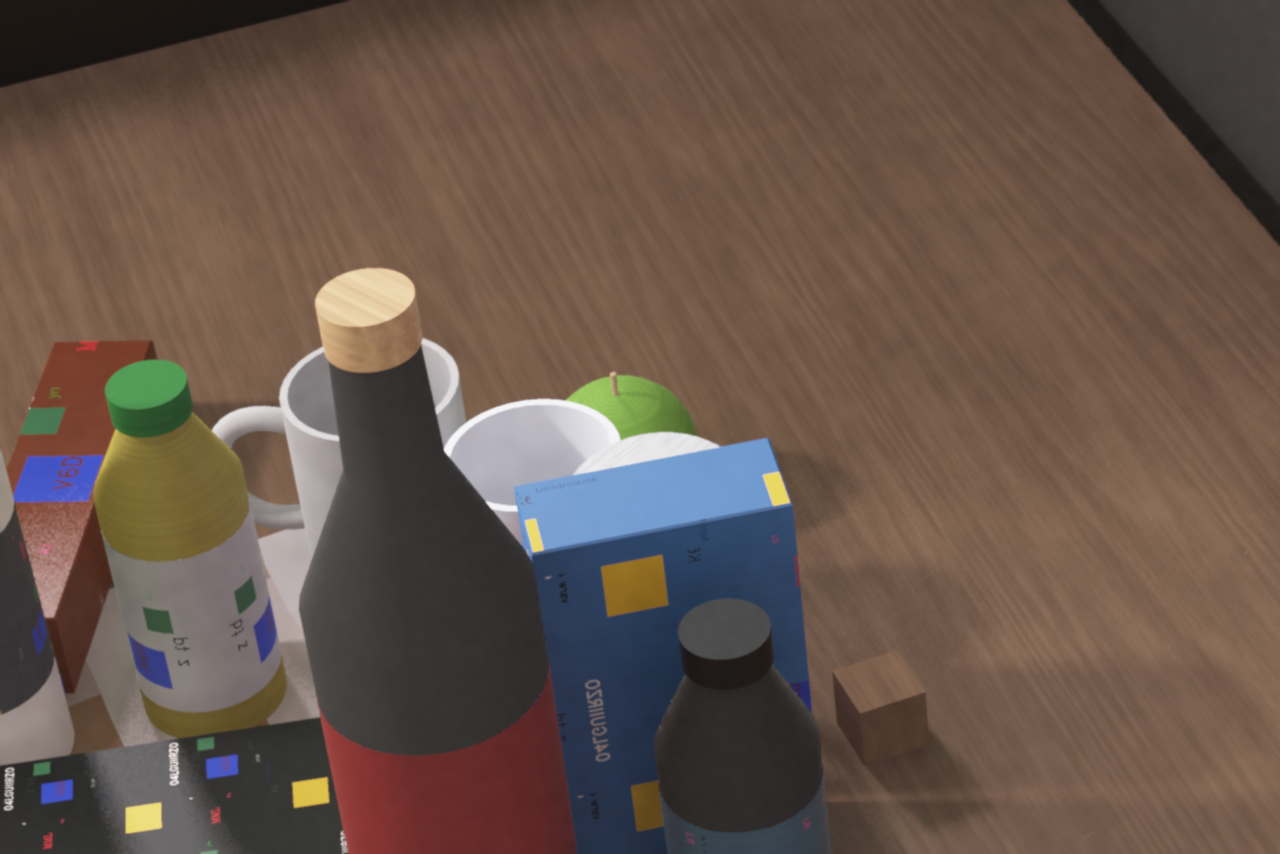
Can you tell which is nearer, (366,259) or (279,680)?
(279,680)

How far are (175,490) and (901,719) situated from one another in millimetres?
279

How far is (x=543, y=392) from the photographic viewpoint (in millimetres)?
1539

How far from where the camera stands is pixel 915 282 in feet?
5.172

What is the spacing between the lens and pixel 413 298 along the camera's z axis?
42.34 inches

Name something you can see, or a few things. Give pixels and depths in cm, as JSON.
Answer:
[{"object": "box", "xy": [634, 603], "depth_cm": 120.4}, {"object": "cube", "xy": [881, 707], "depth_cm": 132.2}]

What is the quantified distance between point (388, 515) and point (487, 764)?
95 millimetres

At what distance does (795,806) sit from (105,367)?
1.510 ft

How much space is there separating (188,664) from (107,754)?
0.157 feet

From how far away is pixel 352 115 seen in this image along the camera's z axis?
1731 millimetres

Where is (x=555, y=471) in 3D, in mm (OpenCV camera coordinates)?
(-33, 17, 1397)

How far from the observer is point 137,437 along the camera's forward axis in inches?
51.57

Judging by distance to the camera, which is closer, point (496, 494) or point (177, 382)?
point (177, 382)

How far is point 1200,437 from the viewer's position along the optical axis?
4.825 ft

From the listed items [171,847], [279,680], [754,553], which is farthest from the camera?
[279,680]

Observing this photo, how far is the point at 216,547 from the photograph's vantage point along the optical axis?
4.369 feet

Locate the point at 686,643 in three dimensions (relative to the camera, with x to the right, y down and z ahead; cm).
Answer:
(1.5, 6.9, 115.6)

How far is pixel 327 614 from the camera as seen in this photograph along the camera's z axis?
44.34 inches
